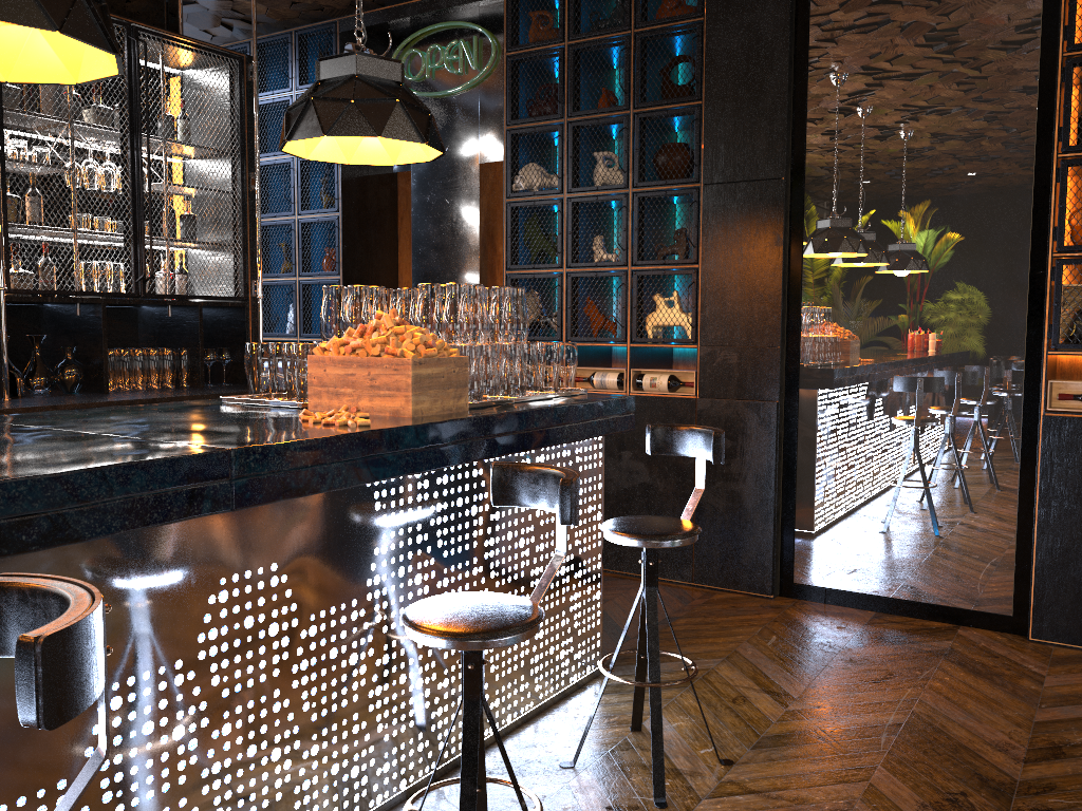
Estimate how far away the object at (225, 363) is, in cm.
582.6
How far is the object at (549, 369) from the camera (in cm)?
372.3
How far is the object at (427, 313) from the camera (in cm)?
328.5
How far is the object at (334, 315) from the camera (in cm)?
351.3
